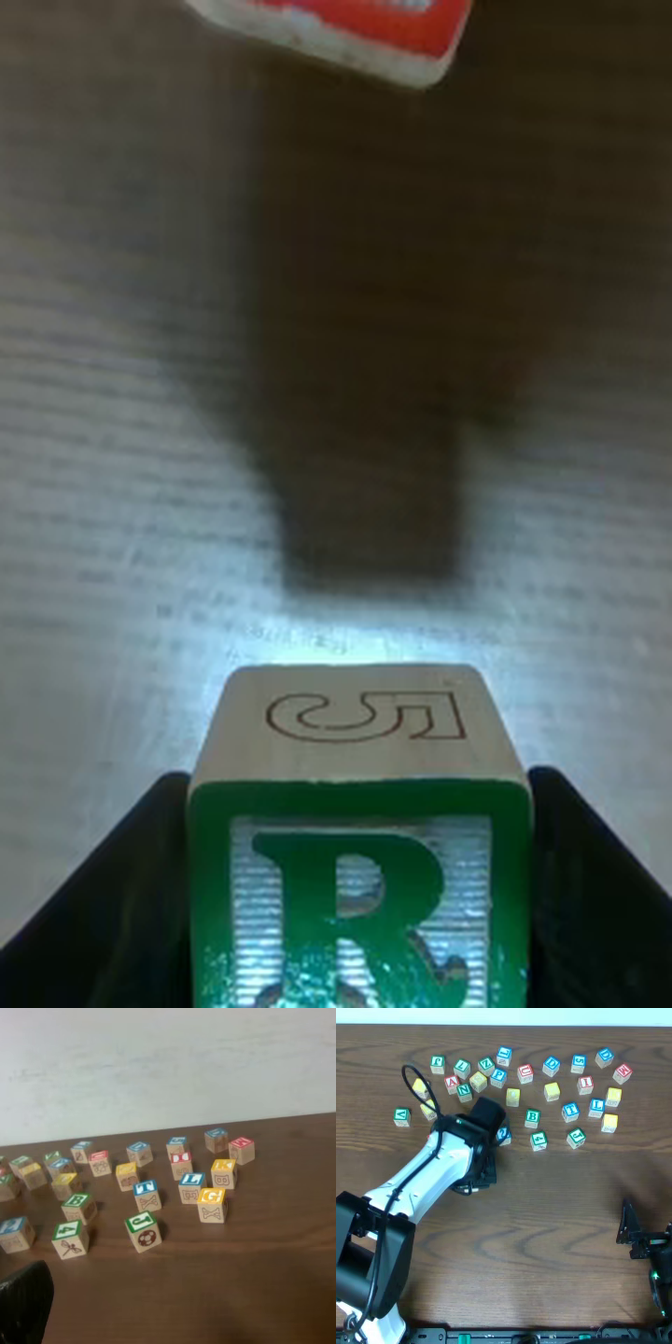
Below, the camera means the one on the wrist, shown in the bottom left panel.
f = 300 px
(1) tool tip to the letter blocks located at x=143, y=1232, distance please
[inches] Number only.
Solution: 9.6
